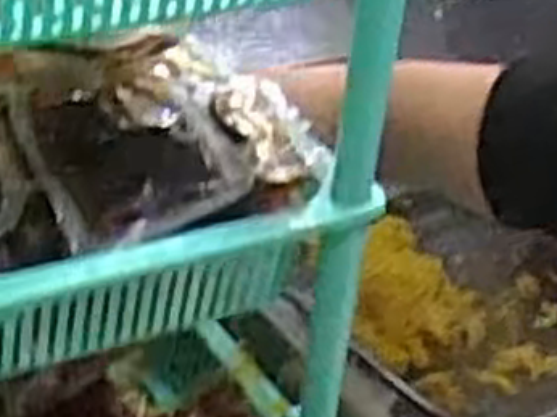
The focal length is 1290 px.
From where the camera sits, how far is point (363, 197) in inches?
20.02

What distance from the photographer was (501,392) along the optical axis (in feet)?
2.308

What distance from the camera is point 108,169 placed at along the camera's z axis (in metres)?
0.486

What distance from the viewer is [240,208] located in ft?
1.582

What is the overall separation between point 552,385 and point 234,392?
0.610 feet

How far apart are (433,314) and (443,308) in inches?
0.45

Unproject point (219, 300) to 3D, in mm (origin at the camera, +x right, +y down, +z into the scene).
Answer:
(-24, 37, 520)

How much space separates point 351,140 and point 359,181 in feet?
0.056

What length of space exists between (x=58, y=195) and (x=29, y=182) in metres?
0.013

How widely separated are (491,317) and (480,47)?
0.158m

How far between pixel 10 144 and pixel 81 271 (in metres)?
0.074

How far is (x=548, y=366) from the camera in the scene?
733 mm

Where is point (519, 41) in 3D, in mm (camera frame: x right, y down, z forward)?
(137, -96, 751)

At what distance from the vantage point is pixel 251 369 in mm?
642

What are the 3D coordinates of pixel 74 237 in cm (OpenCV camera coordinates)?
(-7.5, 1.1, 47.3)

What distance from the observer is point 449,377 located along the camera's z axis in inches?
27.66

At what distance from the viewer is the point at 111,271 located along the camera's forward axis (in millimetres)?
453

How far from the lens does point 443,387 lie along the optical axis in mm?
695
